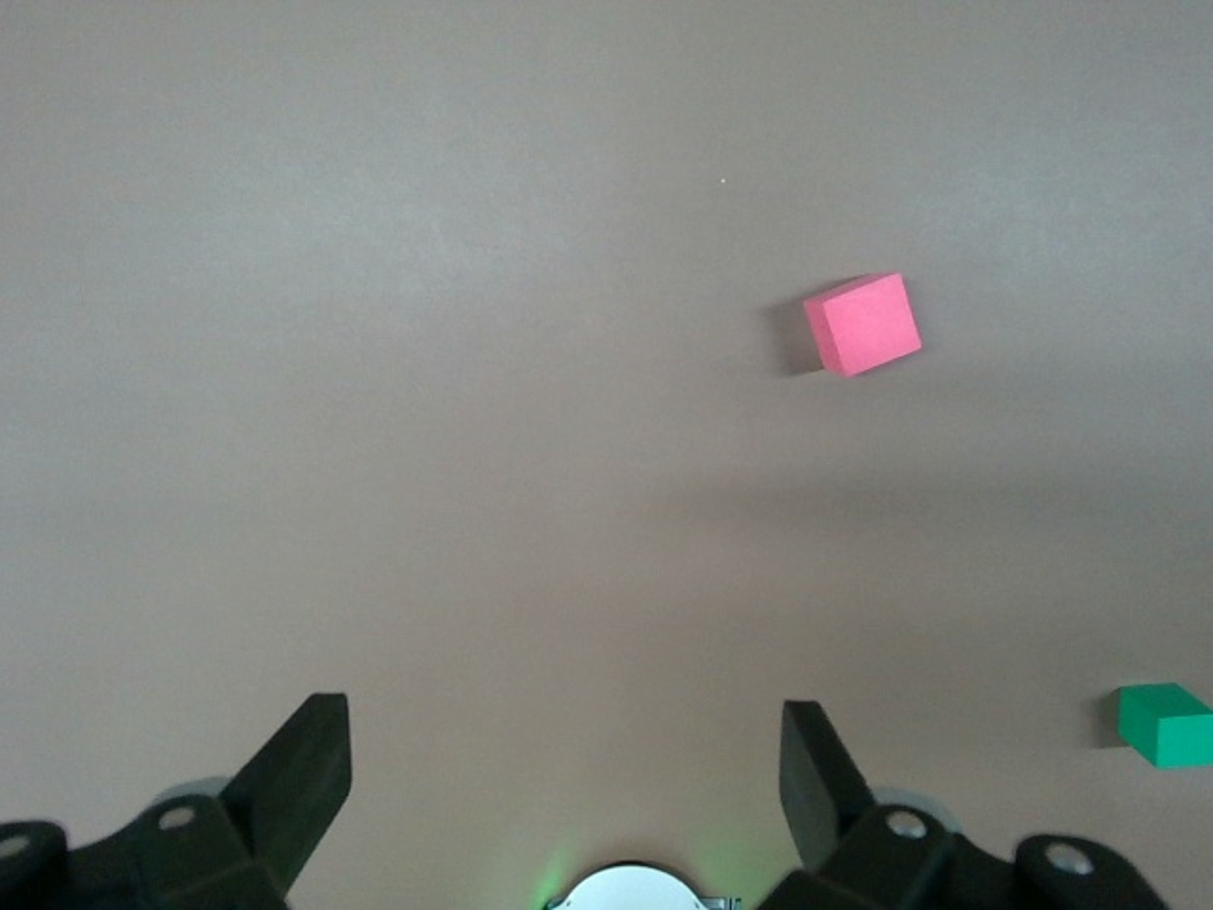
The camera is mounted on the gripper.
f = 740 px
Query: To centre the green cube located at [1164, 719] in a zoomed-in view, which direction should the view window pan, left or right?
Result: right
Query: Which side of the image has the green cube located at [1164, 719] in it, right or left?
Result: right
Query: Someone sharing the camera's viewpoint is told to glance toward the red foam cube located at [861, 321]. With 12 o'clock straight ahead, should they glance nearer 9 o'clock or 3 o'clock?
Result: 3 o'clock
